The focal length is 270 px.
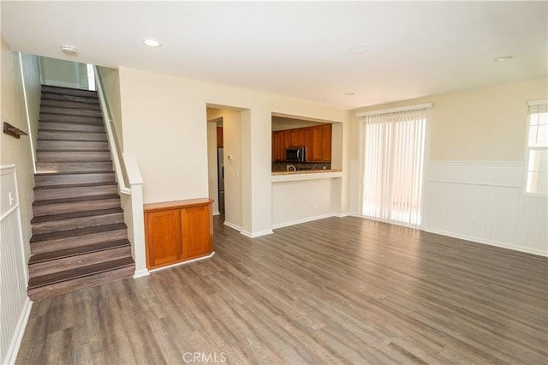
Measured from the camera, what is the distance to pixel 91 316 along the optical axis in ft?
8.00

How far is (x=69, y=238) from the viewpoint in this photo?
3.22 metres

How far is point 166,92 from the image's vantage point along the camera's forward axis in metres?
3.69

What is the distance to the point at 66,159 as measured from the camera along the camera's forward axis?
13.8 ft

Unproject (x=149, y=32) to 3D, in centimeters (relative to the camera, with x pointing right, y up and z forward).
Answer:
(-112, 135, 237)

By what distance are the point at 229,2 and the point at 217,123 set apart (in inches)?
182

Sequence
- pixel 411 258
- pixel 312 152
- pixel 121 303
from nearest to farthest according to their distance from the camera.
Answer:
pixel 121 303 < pixel 411 258 < pixel 312 152

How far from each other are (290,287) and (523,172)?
3993 mm

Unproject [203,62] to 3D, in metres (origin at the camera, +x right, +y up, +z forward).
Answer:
(-0.84, 1.42, 3.14)

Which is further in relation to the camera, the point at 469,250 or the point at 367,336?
the point at 469,250

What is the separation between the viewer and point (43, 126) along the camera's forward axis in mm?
4469

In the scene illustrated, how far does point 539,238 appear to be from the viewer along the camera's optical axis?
3.95 metres

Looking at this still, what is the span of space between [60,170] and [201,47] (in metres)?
3.10

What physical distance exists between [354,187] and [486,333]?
4398 millimetres

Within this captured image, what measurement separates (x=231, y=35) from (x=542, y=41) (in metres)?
3.02

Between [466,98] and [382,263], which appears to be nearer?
[382,263]

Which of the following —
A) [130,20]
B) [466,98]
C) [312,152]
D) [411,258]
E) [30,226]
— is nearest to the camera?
[130,20]

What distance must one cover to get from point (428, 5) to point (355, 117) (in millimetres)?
4381

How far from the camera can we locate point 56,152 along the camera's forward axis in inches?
166

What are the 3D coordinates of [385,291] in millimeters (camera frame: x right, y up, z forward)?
(1221, -1193, 2896)

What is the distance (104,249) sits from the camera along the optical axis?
326 cm

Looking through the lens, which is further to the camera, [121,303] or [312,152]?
[312,152]

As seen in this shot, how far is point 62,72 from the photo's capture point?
21.7 feet
